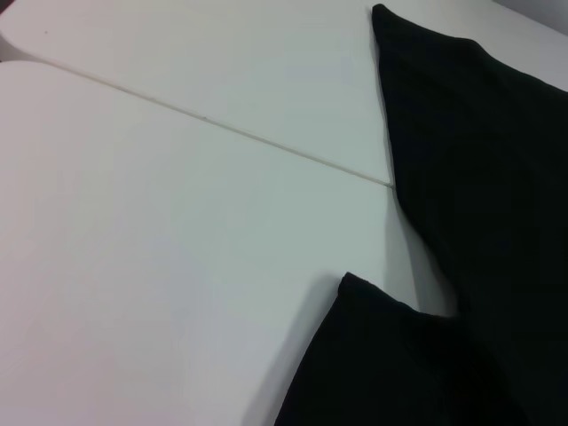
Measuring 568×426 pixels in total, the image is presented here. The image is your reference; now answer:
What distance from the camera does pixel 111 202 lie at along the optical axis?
0.854ft

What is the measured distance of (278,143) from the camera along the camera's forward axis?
34.9 centimetres

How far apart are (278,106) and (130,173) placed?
138mm

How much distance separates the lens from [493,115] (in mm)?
506

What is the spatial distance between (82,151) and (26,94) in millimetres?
49

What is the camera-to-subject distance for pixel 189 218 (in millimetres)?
273

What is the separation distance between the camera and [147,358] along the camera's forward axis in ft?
0.696

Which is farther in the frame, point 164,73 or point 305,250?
point 164,73

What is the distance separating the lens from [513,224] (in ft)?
1.266

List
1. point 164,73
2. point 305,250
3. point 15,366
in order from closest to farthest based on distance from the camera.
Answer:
point 15,366 < point 305,250 < point 164,73

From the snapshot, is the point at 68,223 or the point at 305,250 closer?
the point at 68,223

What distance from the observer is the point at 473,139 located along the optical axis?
1.488ft

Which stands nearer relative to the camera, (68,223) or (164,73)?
(68,223)

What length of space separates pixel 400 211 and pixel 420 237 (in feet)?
0.072

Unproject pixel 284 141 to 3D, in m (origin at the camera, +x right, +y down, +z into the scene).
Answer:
(0.004, -0.049, 0.353)

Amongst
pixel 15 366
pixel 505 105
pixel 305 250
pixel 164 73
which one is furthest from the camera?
pixel 505 105

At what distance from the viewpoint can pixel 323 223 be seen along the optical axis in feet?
1.017

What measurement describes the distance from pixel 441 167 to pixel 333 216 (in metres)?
0.128

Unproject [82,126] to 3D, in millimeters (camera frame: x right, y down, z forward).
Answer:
(-104, -48, 290)

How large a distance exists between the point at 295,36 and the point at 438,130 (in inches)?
5.78

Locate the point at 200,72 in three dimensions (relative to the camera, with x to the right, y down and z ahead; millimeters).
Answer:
(-53, -99, 373)

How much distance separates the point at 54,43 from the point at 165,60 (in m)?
0.069

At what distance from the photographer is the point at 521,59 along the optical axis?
0.679 metres
